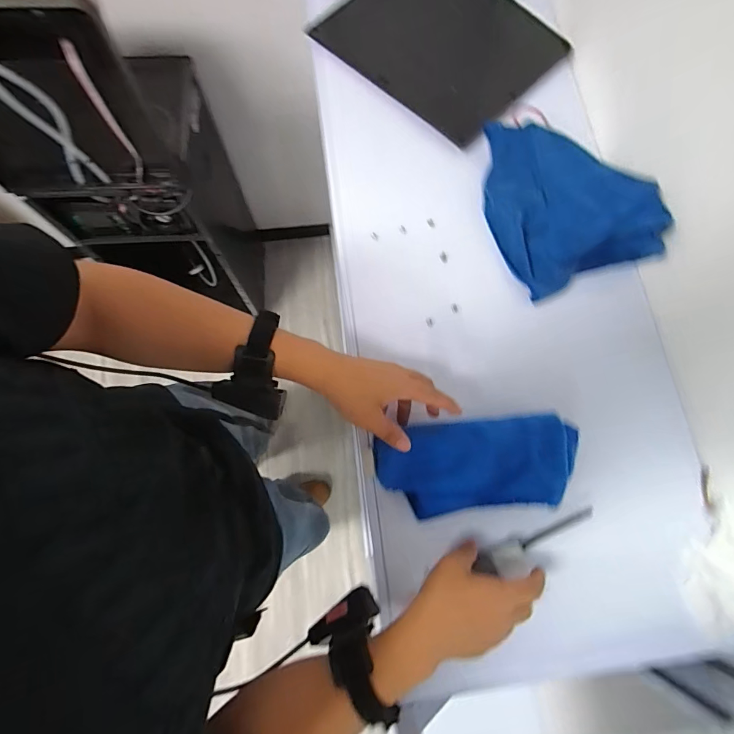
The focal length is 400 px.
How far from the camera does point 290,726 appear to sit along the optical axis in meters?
0.32

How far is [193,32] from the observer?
87.2 centimetres

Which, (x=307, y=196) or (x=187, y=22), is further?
(x=307, y=196)

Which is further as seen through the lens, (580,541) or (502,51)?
(502,51)

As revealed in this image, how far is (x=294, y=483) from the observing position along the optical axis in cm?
131.0

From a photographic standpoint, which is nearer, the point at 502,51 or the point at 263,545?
the point at 263,545

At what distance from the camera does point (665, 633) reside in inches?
16.43

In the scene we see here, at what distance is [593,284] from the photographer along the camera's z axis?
53.0 centimetres

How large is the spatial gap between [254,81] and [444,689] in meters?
1.26

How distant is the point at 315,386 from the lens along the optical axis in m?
0.40

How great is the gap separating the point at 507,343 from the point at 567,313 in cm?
8.8

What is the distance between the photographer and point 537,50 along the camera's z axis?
2.142 feet

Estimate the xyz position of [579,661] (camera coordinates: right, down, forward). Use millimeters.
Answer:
(214, 297, 406)

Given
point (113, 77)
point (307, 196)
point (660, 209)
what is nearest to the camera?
point (660, 209)

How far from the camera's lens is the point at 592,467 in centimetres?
48.1

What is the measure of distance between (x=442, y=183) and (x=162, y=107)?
68.7cm

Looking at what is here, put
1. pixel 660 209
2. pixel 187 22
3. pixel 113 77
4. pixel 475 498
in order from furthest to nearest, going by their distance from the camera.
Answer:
pixel 187 22
pixel 113 77
pixel 660 209
pixel 475 498

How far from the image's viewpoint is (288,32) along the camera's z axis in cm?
89.0

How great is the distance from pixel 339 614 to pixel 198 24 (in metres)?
1.12

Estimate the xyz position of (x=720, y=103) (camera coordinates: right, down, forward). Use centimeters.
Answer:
(75.8, -56.6, 86.7)

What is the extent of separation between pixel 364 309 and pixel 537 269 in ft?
0.75

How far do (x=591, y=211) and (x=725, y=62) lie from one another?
68.3 cm

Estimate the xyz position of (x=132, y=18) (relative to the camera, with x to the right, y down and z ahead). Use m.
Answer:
(-0.490, -0.729, 0.845)
